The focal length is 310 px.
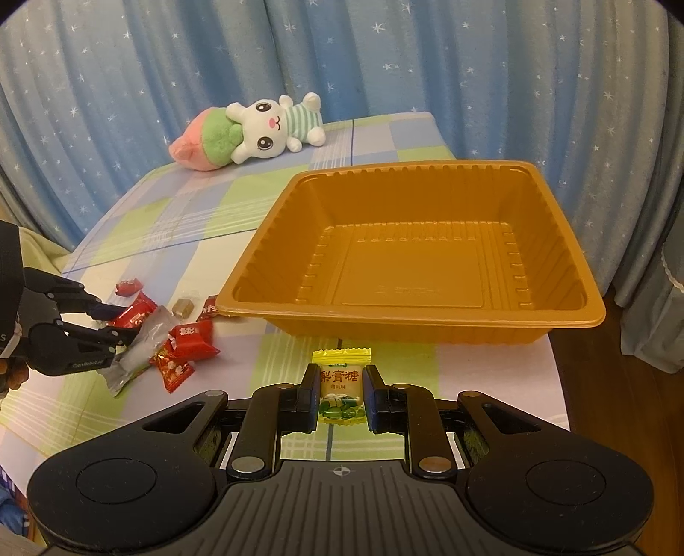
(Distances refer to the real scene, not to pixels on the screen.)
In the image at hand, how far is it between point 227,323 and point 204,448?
25.2 centimetres

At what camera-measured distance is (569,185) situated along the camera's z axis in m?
0.817

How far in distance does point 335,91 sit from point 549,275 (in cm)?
72.9

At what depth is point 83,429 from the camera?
0.241 metres

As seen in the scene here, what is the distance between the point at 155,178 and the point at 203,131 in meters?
0.297

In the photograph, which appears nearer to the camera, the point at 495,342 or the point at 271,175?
the point at 495,342

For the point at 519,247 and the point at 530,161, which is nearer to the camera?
the point at 519,247

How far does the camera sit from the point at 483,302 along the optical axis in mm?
256

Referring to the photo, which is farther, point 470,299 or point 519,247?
point 519,247

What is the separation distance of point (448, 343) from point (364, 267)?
11.9 centimetres

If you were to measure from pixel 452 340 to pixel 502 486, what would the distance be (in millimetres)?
189

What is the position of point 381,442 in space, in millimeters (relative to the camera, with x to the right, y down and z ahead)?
(28, 98, 198)

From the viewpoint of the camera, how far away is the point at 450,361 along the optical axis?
227mm

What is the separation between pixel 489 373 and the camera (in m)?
0.212

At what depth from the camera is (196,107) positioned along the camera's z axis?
2.327ft

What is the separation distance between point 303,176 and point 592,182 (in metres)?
1.022

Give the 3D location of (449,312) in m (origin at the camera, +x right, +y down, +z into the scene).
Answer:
(0.064, 0.010, 0.181)

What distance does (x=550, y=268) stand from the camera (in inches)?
8.44

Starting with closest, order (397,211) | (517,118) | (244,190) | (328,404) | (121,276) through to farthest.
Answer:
(328,404), (397,211), (121,276), (244,190), (517,118)

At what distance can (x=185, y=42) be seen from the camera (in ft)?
1.829

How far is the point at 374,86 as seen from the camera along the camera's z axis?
636 millimetres

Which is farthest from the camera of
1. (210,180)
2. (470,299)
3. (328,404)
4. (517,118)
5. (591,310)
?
(517,118)

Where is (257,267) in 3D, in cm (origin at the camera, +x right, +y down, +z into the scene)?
(-7.1, -2.5, 26.4)
